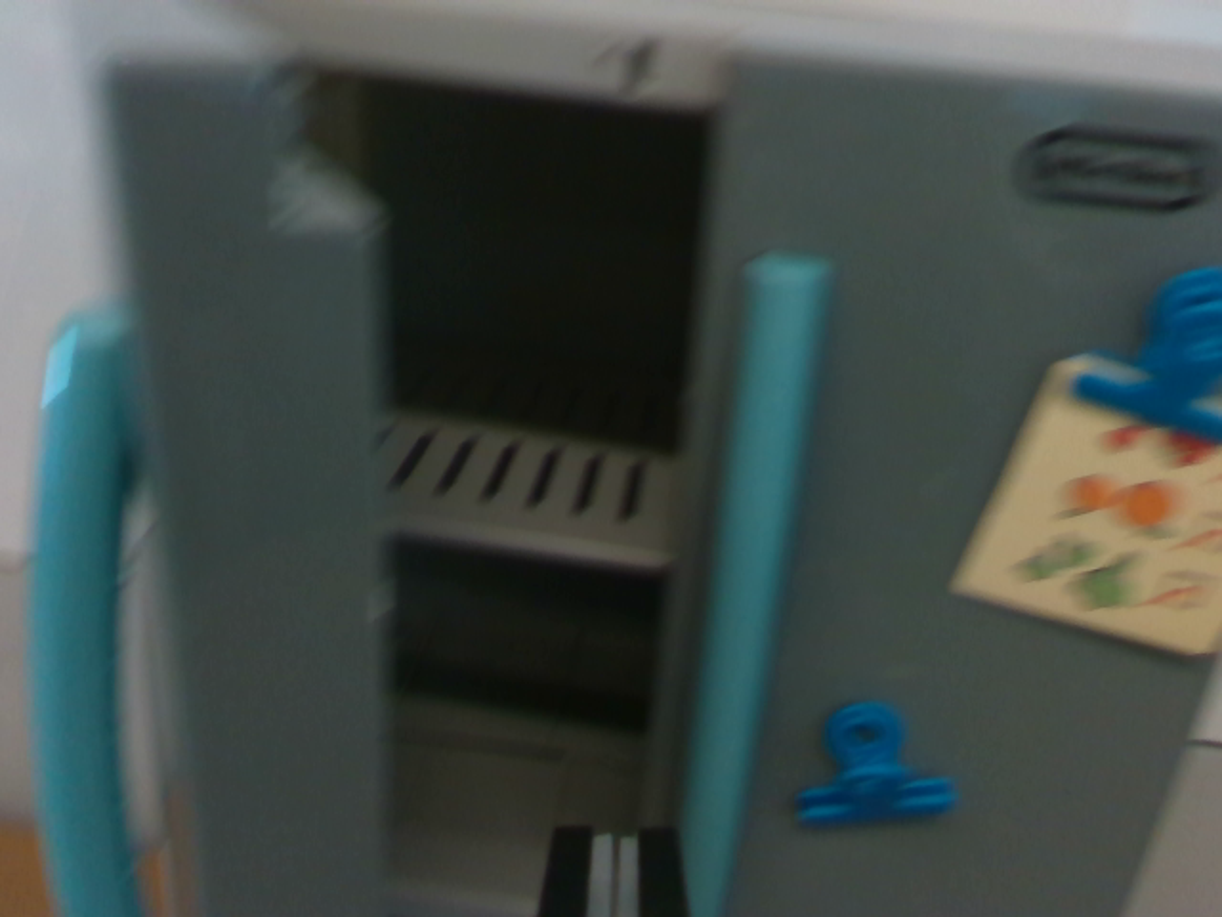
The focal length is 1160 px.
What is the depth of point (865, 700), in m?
0.361
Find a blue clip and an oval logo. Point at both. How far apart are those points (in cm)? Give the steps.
Blue clip: at (873, 767), depth ≈ 36.2 cm
Oval logo: at (1114, 167), depth ≈ 29.5 cm
Gap in the image plane ≈ 17.4 cm
Depth gap = 36.2 − 29.5 = 6.7 cm
Distance = √(gap in the image plane² + depth gap²) = √(17.4² + 6.7²) = 18.6 cm
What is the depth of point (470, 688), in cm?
59.6
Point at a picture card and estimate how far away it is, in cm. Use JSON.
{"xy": [1110, 516], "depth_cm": 32.4}
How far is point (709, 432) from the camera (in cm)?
32.5
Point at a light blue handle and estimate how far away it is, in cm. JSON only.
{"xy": [83, 631], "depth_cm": 24.6}
